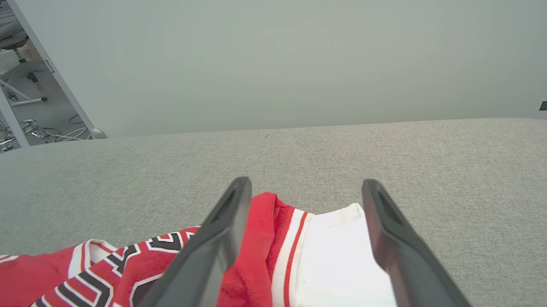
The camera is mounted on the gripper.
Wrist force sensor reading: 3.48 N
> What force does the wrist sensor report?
3.48 N
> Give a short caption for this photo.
Robot gripper over colourful fabric
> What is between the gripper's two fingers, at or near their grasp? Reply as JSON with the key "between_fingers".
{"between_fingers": "red and white fabric"}
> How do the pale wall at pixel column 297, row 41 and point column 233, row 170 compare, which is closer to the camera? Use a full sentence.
The nearer to the camera, of the pale wall at pixel column 297, row 41 and point column 233, row 170, is point column 233, row 170.
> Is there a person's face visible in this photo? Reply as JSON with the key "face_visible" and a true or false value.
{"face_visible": false}
